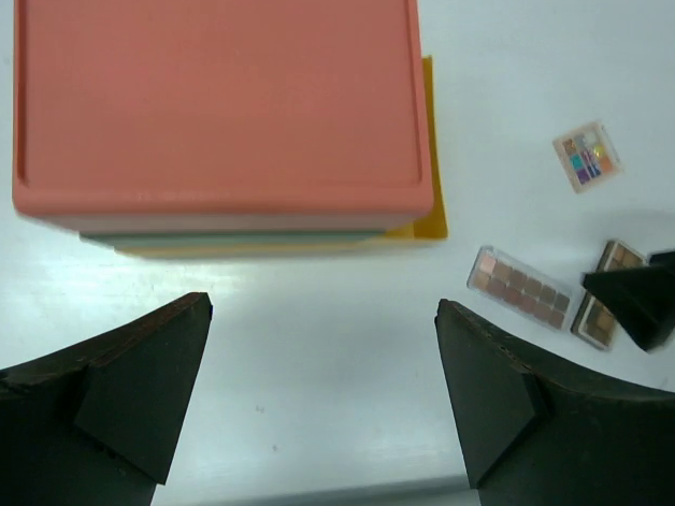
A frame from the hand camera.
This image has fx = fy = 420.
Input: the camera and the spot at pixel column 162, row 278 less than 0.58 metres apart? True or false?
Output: True
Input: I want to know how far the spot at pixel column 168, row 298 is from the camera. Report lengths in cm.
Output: 39.7 centimetres
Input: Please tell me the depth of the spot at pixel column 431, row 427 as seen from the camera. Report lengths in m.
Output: 0.441 metres
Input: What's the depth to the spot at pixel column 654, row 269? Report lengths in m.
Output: 0.298 metres
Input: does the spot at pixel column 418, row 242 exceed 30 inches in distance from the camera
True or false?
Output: False
